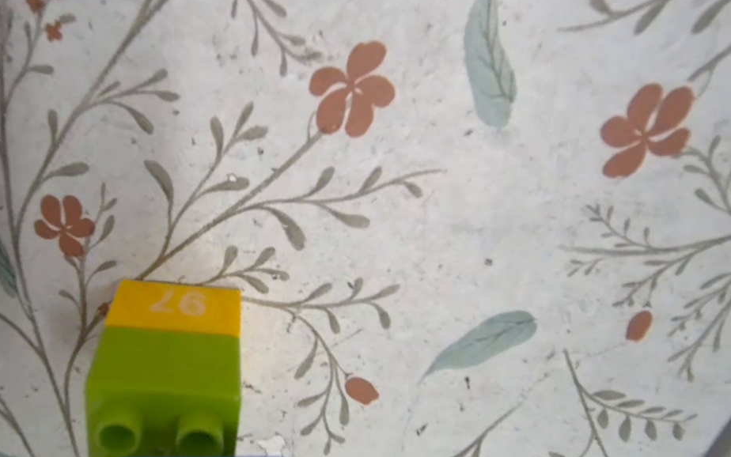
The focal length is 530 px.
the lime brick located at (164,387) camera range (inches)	3.9
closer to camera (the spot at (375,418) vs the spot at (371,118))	spot at (371,118)
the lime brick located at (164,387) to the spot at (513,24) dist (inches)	3.7
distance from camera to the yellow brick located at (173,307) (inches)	4.6
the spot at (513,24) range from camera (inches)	4.5
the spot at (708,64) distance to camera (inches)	5.0
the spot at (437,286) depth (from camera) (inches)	5.4
